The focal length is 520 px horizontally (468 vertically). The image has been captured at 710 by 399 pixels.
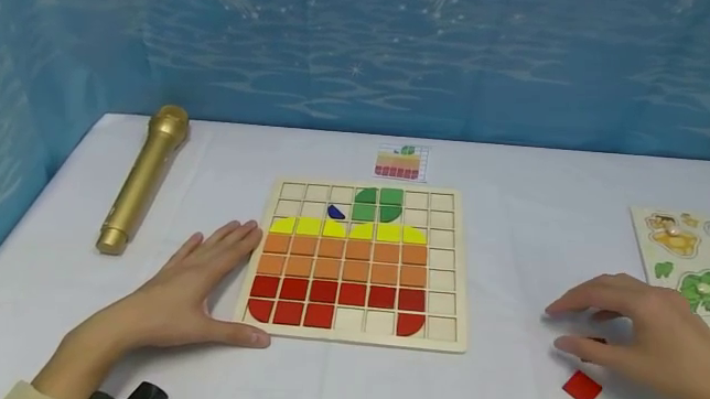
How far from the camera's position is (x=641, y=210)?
59.6 cm

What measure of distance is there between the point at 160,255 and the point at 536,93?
47.6cm

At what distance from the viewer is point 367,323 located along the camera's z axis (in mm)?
500

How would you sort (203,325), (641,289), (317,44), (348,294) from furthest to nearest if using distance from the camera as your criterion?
(317,44) > (348,294) > (203,325) > (641,289)

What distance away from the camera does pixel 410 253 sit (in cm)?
55.1

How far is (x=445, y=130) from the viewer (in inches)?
27.15

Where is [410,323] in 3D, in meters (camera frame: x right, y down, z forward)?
(0.053, 0.131, 0.499)

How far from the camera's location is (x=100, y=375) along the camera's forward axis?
0.410 m

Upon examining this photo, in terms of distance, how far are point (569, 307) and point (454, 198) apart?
190 mm

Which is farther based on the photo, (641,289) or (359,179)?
(359,179)

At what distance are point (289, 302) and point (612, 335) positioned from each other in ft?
0.998

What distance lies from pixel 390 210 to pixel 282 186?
0.133 meters

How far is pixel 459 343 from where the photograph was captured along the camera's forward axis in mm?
485

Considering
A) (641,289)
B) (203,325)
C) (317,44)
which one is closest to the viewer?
(641,289)

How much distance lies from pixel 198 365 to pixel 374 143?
0.369m

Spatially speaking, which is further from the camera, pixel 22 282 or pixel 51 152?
pixel 51 152

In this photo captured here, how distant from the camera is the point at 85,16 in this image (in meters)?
0.588

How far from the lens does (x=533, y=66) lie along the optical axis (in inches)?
23.46

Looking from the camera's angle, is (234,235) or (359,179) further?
(359,179)

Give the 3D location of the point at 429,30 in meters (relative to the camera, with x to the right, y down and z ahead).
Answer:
(0.080, -0.202, 0.563)

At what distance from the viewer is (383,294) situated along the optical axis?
0.520 meters

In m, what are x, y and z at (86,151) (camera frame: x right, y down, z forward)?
(-0.342, -0.068, 0.668)

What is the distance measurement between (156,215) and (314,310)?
0.229m
